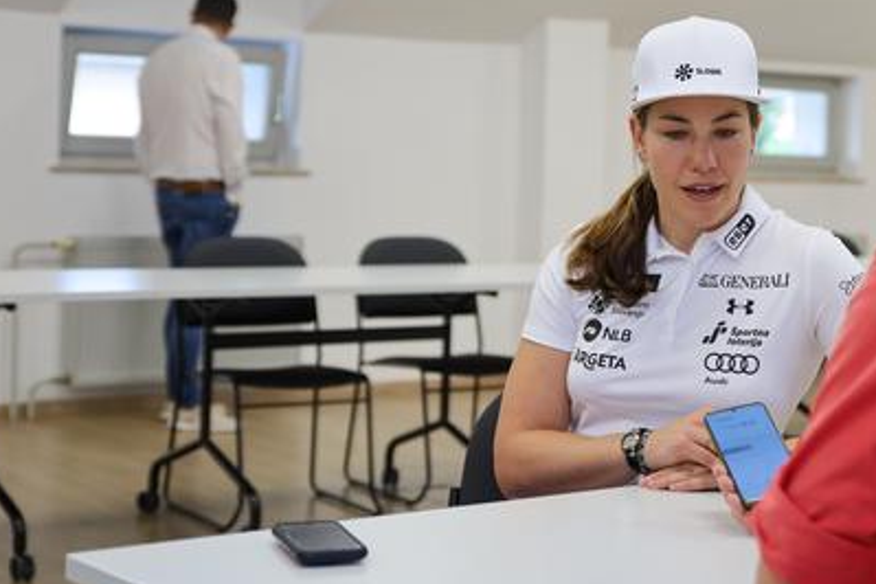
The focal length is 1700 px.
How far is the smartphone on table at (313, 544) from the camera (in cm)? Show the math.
Edges: (278, 543), (364, 544)
Physical size ≈ 9.7 cm
Apparent size = √((364 - 278)² + (544 - 543)²) = 86 px
Depth = focal length × physical size / apparent size = 1700 × 9.7 / 86 = 191.7 cm
